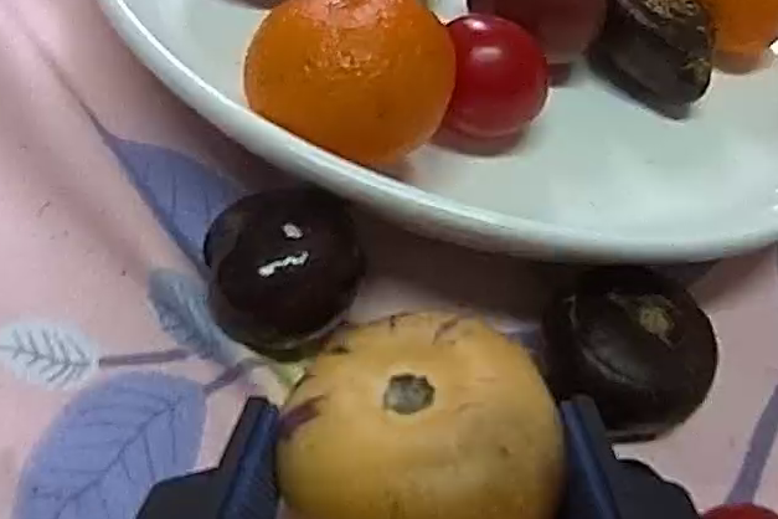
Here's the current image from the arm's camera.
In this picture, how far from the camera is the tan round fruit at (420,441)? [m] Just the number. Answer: 0.105
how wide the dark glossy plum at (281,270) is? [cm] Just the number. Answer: 3.1
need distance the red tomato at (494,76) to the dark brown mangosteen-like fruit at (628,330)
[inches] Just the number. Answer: 2.7
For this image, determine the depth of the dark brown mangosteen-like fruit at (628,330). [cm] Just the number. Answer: 15.6
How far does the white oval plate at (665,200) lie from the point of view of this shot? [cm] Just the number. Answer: 20.0
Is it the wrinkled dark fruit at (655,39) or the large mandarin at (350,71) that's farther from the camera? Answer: wrinkled dark fruit
